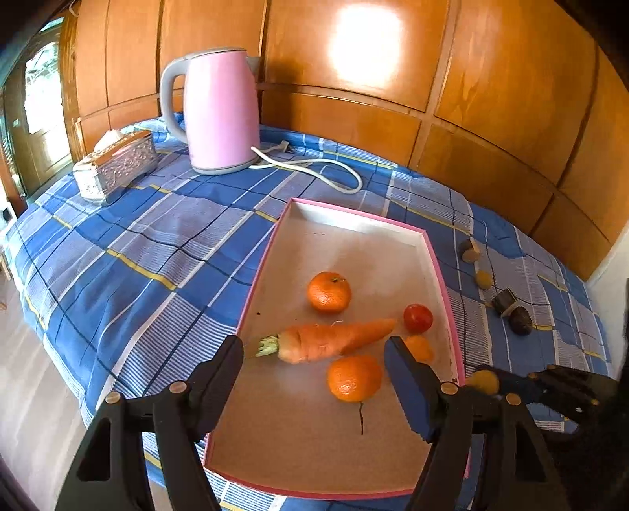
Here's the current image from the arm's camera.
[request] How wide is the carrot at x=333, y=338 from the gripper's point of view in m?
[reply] about 0.025 m
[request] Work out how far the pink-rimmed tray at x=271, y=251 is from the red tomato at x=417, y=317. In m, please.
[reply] about 0.157 m
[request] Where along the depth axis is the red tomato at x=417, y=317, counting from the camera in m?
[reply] about 0.211 m
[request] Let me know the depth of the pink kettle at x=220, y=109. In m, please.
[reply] about 0.314 m
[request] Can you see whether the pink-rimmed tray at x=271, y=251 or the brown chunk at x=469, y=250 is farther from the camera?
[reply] the brown chunk
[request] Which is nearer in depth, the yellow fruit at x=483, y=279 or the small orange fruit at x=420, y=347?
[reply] the small orange fruit
